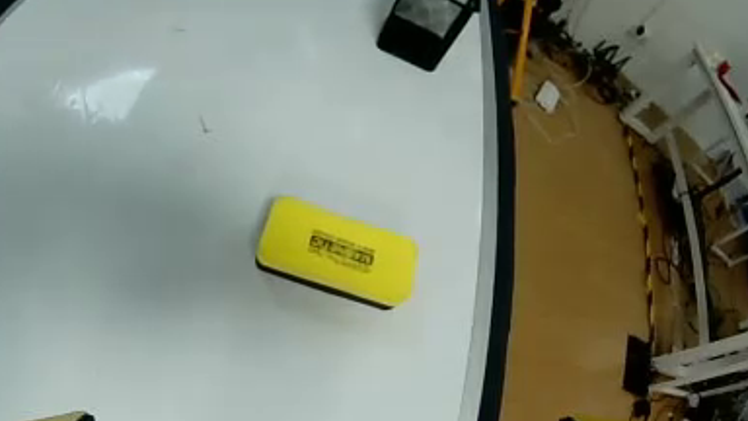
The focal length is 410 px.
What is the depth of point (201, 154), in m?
0.310
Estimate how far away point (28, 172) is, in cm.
26.6
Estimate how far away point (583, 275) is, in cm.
139.5
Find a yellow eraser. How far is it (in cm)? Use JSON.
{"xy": [314, 246], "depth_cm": 27.6}
